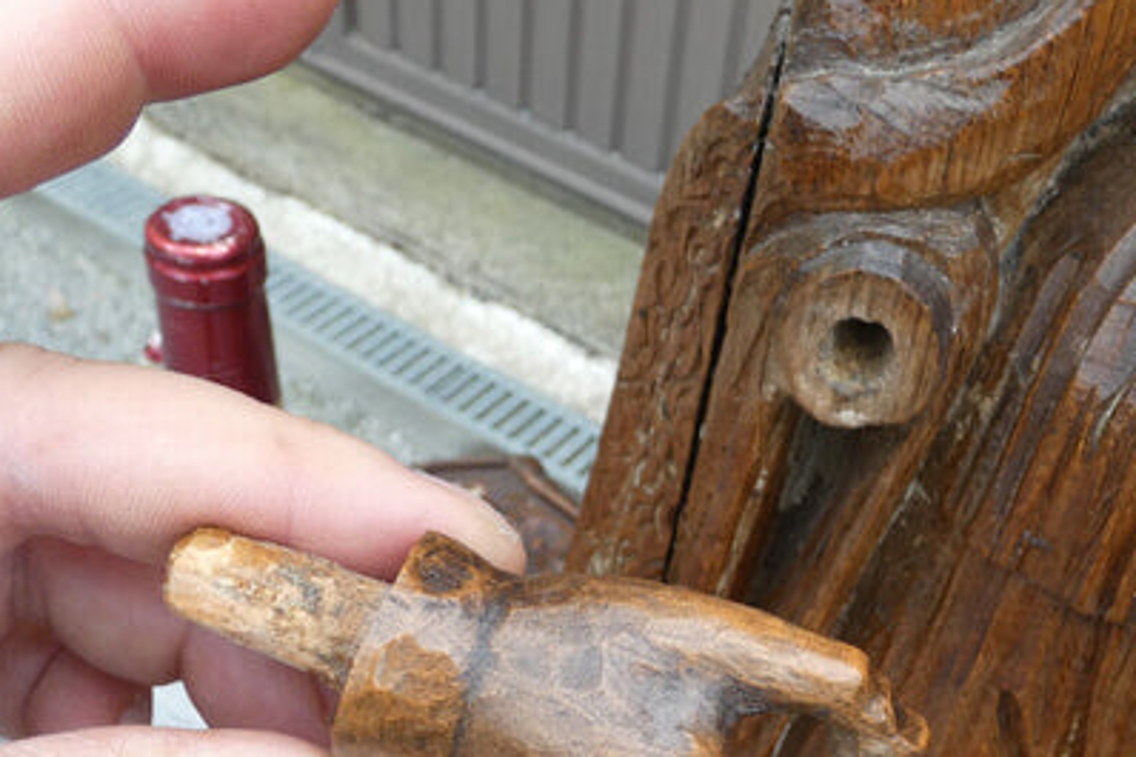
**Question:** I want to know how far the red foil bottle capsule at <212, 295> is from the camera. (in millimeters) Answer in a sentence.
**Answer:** The red foil bottle capsule at <212, 295> is at a depth of 396mm.

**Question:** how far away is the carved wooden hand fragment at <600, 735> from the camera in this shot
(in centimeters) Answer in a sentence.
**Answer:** The carved wooden hand fragment at <600, 735> lies at roughly 19.1cm from the camera.

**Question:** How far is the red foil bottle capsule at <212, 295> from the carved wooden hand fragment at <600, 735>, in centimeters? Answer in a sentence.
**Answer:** The vector from the red foil bottle capsule at <212, 295> to the carved wooden hand fragment at <600, 735> has a length of 23.4cm.

